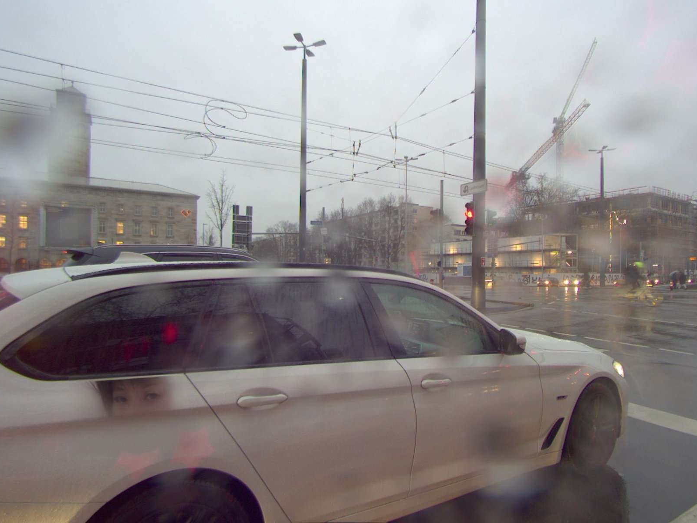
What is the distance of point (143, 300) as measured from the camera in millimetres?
1961

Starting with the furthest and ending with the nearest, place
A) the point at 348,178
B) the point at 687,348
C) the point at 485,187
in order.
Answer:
the point at 348,178, the point at 485,187, the point at 687,348

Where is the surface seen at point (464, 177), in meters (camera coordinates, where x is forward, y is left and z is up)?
(14.91, -4.03, 2.79)

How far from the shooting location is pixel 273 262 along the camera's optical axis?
2.28 m

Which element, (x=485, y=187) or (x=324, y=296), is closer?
(x=324, y=296)

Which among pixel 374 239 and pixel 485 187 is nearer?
pixel 485 187

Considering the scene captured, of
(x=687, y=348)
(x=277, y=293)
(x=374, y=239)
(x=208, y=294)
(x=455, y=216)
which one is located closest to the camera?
(x=208, y=294)

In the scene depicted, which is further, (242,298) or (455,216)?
(455,216)

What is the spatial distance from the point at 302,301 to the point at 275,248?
12.4 inches

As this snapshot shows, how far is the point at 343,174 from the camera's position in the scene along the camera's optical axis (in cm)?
2319

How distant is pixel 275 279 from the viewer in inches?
89.3

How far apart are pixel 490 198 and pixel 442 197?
5.43 feet

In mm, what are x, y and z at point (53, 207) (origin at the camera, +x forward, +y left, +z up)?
(45994, 31646, 5547)

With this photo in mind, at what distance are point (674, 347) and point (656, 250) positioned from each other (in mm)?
57422

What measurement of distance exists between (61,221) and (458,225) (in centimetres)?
4699

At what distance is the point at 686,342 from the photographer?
7982 mm

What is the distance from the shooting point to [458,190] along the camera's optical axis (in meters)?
15.2

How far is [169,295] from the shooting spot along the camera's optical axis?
1949 millimetres

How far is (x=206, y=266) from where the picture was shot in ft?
6.77

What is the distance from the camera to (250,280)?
7.03ft

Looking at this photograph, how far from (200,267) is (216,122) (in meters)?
0.65

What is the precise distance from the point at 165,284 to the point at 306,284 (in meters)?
0.73

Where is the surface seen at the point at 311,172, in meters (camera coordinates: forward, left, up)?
(23.21, 1.99, 4.60)
